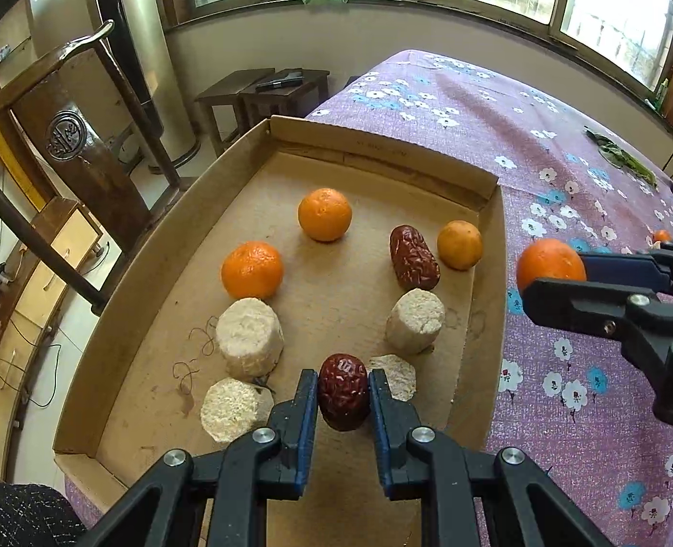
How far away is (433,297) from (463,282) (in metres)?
0.06

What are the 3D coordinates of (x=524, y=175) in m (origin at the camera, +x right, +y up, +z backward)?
(0.208, 0.115, -0.271)

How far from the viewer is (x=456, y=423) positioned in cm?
13.6

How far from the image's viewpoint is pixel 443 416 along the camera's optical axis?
145 millimetres

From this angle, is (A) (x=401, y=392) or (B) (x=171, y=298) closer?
(A) (x=401, y=392)

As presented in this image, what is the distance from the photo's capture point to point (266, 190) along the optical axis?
23.1cm

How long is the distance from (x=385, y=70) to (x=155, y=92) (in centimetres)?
146.5

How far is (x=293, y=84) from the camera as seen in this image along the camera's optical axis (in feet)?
3.52

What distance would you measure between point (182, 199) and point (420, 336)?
170 millimetres

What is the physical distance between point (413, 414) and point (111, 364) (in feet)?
0.56

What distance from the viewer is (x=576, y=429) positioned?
0.13m

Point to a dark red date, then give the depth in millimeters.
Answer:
(343, 391), 108 millimeters

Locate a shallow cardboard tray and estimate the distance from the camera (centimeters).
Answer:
[383, 146], 22.4 centimeters

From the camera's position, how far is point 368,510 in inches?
4.53

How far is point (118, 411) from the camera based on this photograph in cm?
13.4

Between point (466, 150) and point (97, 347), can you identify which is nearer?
point (97, 347)

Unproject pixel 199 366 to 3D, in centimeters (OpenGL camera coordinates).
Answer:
(-8.0, -5.3, -15.3)

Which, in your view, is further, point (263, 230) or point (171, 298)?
point (263, 230)

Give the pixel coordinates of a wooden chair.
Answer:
(80, 134)

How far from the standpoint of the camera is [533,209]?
0.786 feet
